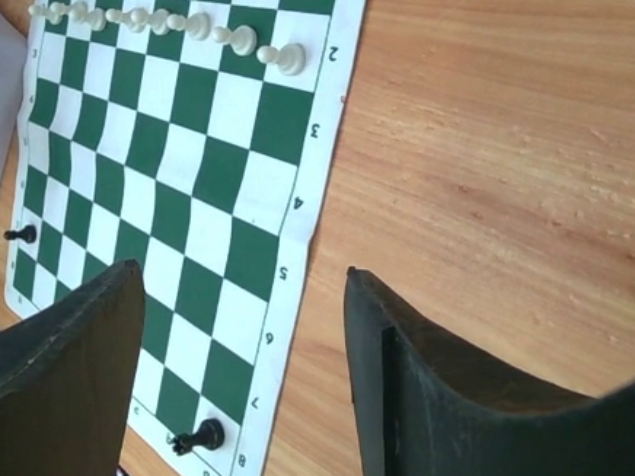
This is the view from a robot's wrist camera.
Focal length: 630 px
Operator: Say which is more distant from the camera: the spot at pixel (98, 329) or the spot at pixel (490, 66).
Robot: the spot at pixel (490, 66)
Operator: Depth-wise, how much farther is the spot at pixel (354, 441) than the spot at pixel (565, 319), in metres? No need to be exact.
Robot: 0.06 m
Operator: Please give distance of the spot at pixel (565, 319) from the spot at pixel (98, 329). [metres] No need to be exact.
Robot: 0.18 m
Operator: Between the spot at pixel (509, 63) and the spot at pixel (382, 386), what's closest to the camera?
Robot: the spot at pixel (382, 386)
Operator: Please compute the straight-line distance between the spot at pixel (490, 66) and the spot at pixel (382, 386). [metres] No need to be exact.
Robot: 0.18 m
